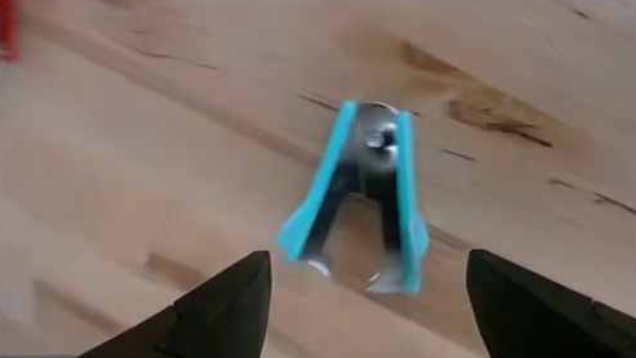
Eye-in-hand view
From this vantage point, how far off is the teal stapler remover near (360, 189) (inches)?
5 in

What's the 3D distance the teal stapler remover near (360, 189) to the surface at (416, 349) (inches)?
3 in

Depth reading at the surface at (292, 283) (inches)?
7 in

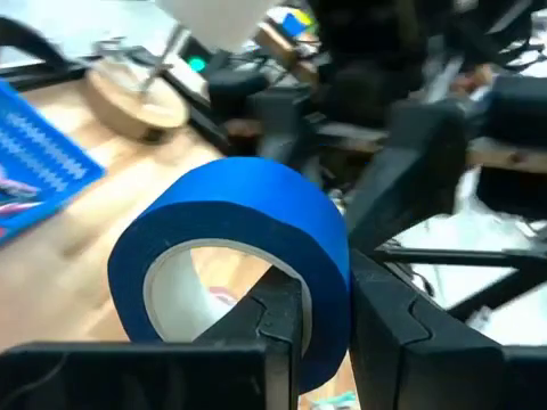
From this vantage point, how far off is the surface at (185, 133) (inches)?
24 in

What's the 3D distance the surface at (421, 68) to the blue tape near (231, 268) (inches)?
14 in

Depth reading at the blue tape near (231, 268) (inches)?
18 in

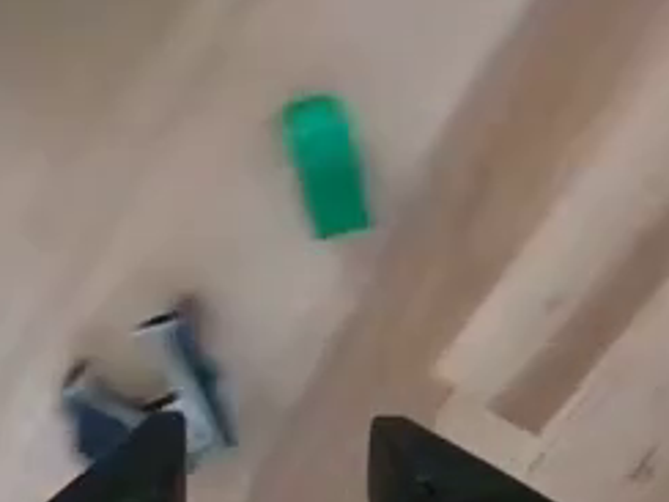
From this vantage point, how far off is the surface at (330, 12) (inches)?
10 in

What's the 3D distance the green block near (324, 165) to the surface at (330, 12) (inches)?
2 in

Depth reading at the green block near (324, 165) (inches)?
10 in

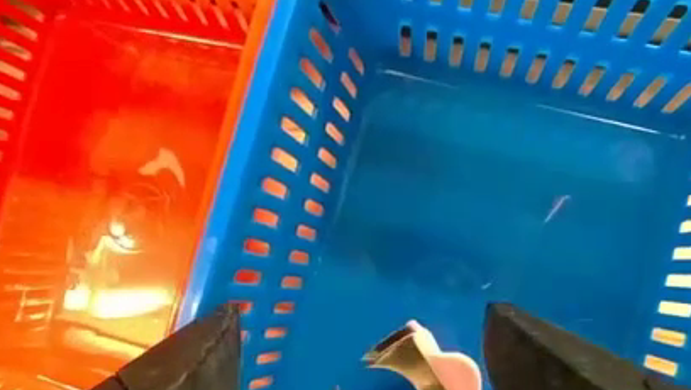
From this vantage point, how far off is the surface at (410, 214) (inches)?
6 in

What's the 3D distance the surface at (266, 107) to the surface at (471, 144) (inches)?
3 in

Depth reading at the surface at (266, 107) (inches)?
4 in

